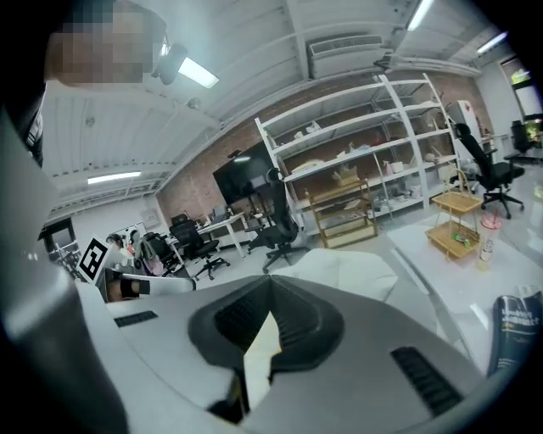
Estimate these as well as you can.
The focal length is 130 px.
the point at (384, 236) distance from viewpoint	123.8cm
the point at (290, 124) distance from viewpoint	184.3cm
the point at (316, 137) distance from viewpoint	161.2cm
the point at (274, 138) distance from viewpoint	219.9cm
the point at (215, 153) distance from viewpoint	265.7cm
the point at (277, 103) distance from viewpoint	201.4cm
